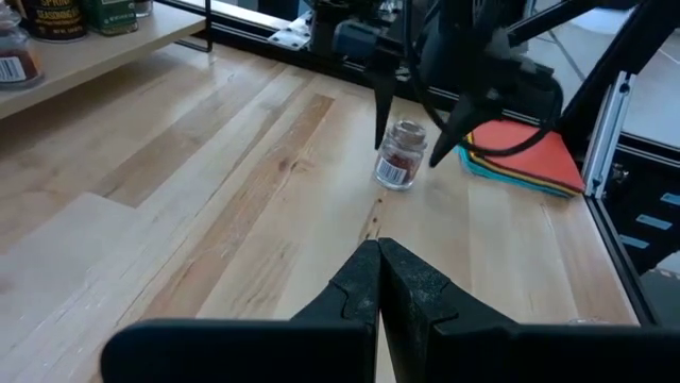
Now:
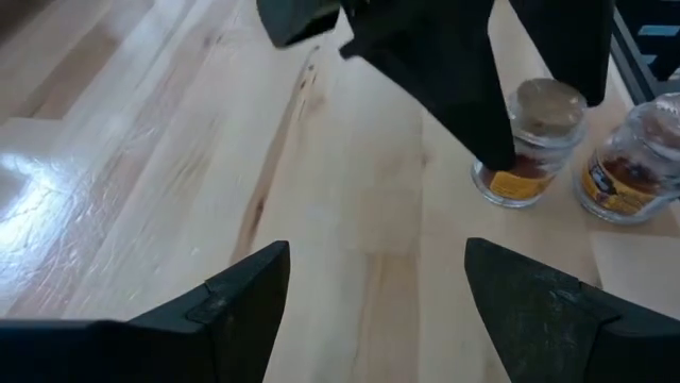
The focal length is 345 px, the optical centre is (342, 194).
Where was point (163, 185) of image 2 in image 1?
[230, 313]
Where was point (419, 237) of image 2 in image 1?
out of view
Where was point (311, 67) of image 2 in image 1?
[374, 220]
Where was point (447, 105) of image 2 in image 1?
moved
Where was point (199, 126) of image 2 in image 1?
[270, 254]
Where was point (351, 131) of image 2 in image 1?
hidden
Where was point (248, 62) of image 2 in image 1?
[318, 198]
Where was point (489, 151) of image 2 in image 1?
moved
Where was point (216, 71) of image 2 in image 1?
[288, 200]
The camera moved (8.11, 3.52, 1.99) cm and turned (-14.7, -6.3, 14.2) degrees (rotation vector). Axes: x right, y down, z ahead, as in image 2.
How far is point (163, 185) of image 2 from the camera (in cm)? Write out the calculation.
Match in image 1: (230, 313)
Lens distortion: small
Corrected for the turn = (230, 313) rotated by (14.7, 6.3, -14.2) degrees = (295, 236)
Shift in x = 295 − 163 = 132 px
Pixels from centre = 295 − 342 = -47 px
Depth = (focal length × move right − pixels from centre × move ahead) / shift = (345 × 8.11 − (-47) × 1.99) / 132 = (2797.95 − (-93.53)) / 132 = 2891.48 / 132 = 21.9 cm
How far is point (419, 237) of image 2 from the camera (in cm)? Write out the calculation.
Match in image 1: out of view, so can't triangulate
Depth ≈ 18.7 cm
